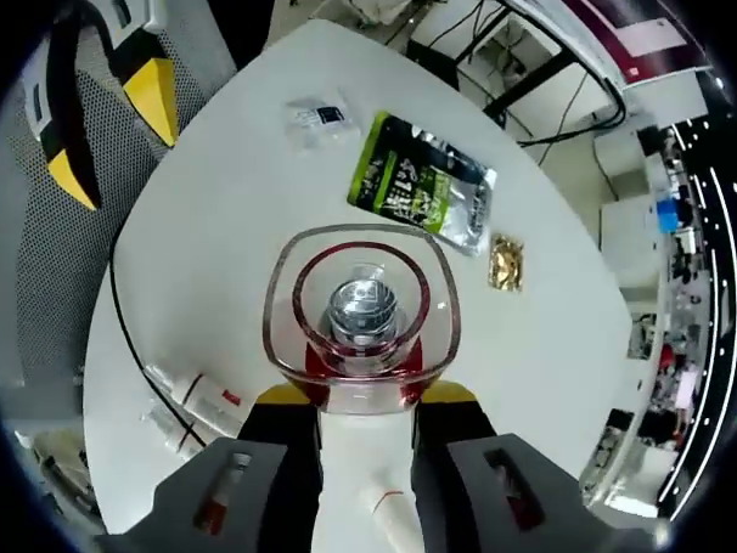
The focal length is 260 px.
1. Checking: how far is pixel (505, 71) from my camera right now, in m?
1.198 meters
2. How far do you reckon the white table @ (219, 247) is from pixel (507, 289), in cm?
29.9 centimeters
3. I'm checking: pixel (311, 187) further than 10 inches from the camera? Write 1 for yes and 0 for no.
0
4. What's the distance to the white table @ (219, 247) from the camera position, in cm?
17.8 centimeters
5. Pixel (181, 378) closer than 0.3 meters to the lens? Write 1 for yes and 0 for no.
1
